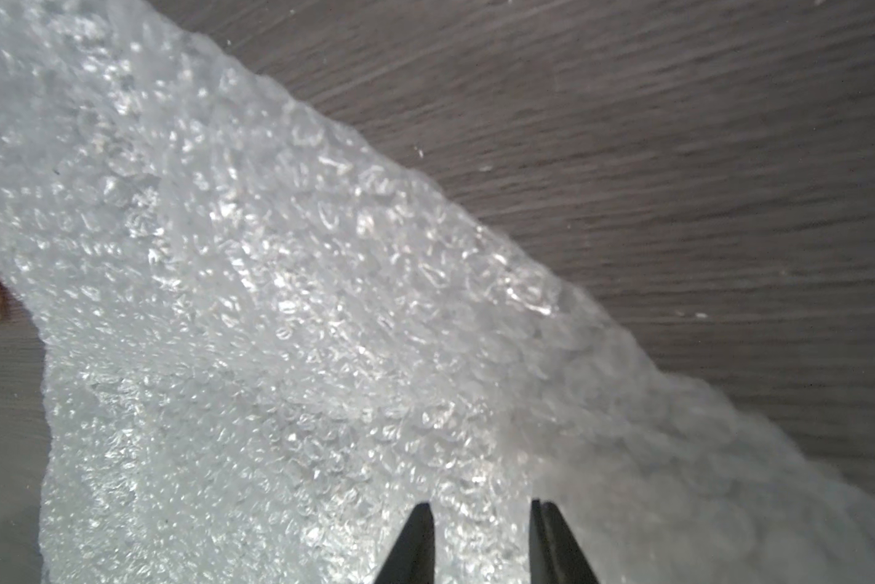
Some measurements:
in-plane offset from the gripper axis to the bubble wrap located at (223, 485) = Left 123 millimeters and down 69 millimeters
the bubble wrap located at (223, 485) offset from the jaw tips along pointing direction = 63 millimeters
